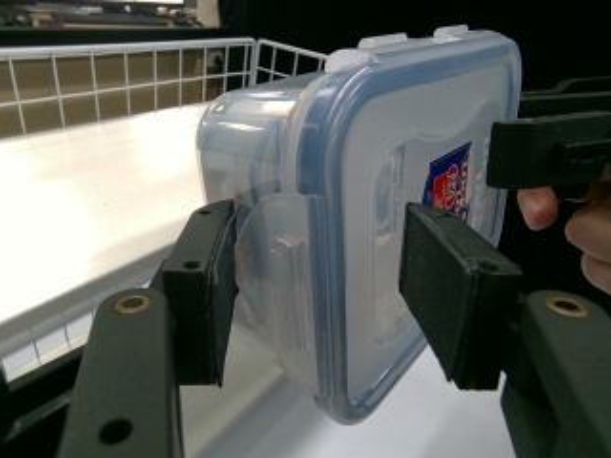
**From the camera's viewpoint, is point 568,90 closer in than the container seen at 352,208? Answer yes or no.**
no

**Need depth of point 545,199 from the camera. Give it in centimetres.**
20.1

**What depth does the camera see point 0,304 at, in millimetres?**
134

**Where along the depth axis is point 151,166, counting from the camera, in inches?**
9.5

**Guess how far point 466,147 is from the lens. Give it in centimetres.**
14.9

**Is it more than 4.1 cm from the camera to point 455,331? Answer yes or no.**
yes

